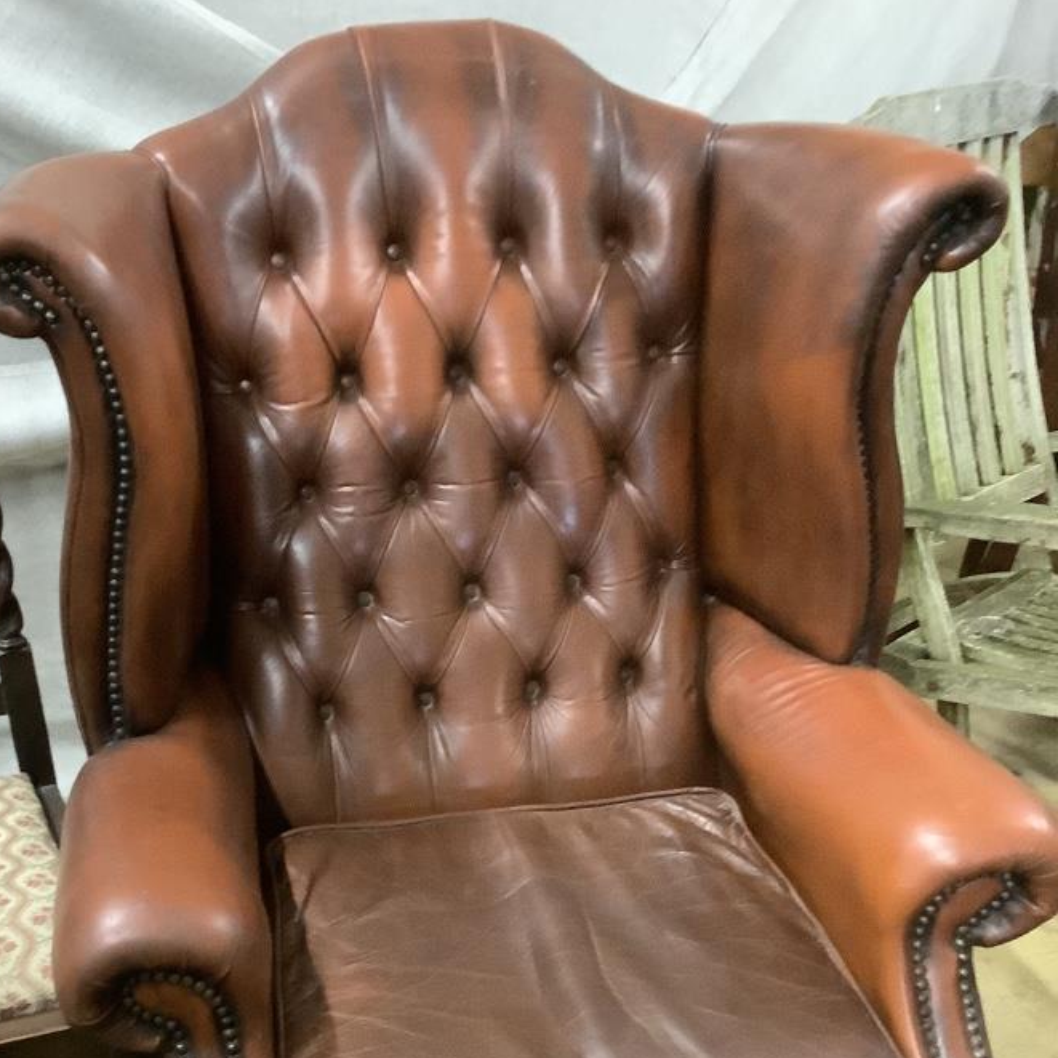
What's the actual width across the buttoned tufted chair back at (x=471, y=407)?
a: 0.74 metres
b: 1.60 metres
a
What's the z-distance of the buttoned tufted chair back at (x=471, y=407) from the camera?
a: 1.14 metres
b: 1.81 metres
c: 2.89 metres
b
